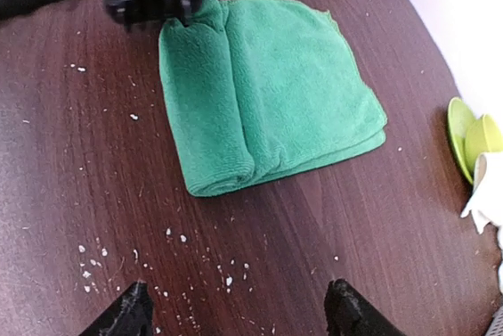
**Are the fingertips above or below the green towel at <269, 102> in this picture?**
Below

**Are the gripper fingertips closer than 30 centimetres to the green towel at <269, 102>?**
Yes

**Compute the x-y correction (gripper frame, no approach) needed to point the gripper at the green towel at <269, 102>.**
2.2 centimetres to the right, then 2.3 centimetres up

